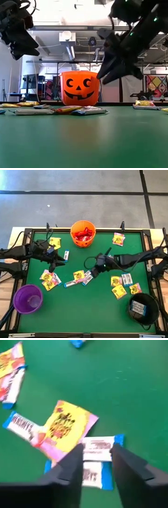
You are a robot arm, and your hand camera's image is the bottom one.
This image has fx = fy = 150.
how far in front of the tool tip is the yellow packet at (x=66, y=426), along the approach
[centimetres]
It's 10.3 cm.

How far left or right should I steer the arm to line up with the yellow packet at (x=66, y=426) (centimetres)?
3.6 cm left to line up with the yellow packet at (x=66, y=426).

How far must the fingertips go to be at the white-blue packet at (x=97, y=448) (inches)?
Close to 3.1 in.

